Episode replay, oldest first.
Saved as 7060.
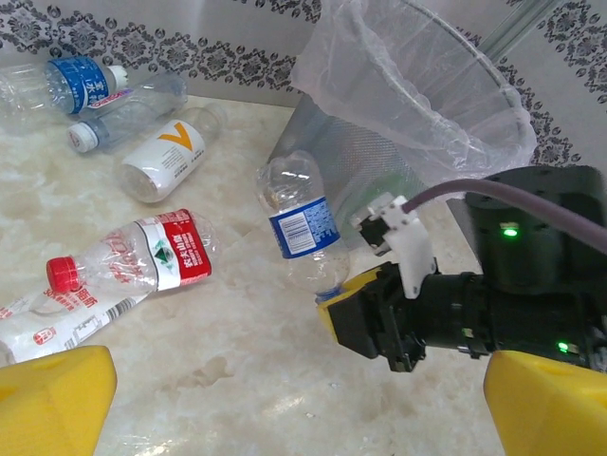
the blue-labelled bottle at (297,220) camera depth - 32 cm
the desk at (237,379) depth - 42 cm
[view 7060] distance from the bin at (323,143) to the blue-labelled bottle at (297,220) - 16 cm
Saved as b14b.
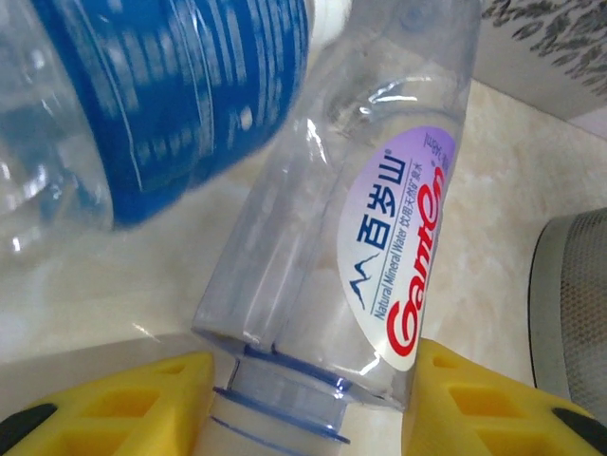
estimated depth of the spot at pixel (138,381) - 7 cm
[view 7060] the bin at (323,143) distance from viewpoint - 45 cm
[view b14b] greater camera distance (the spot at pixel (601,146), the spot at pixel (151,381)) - The spot at pixel (601,146)
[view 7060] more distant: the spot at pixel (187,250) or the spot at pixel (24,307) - The spot at pixel (187,250)
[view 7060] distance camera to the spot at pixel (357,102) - 37 cm
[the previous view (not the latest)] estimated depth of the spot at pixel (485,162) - 36 cm
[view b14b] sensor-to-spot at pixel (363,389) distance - 7 cm
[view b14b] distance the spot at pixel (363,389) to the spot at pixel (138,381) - 4 cm
